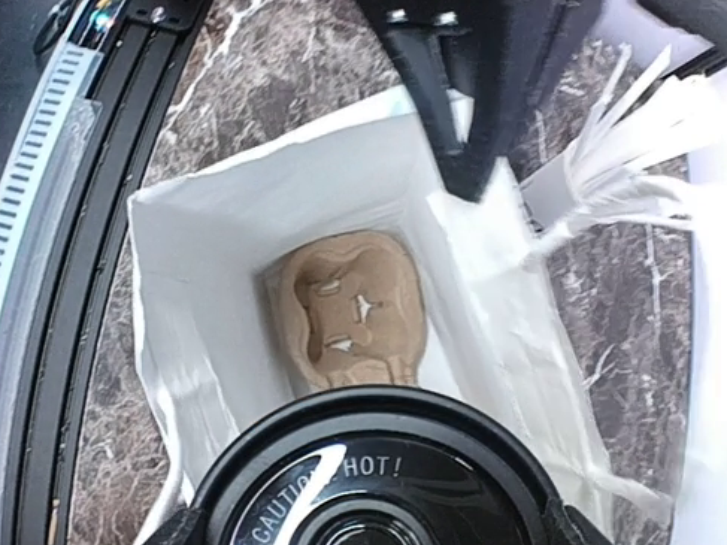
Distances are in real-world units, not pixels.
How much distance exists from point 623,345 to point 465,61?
1.710 feet

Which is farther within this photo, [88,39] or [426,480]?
[88,39]

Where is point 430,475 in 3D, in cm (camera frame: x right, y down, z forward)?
(1.2, 3.8, 9.0)

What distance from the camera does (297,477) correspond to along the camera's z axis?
0.296ft

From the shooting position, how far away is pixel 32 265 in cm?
36.2

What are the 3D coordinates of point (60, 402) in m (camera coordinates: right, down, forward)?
(-0.244, 0.103, 0.352)

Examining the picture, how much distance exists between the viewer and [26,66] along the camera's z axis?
15.06 inches

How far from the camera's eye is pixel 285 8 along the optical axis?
491 mm

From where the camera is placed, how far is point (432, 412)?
0.094 metres

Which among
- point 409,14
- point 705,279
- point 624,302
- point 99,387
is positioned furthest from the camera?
point 705,279

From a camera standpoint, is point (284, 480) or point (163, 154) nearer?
point (284, 480)

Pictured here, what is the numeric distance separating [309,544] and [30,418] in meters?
0.369

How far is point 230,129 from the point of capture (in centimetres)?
44.5

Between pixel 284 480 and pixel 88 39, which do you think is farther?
pixel 88 39

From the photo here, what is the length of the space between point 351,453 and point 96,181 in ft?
1.296

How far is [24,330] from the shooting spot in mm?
351

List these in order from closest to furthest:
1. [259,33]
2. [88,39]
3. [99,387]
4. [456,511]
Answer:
[456,511], [99,387], [88,39], [259,33]

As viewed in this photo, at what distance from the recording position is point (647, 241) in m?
0.612

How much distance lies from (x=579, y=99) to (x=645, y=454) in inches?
18.60

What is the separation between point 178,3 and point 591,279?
21.49 inches

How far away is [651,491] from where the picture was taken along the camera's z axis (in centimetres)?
54.3

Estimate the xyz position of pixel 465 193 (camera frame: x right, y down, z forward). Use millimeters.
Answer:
(34, -26, 167)

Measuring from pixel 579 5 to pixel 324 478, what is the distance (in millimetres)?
136
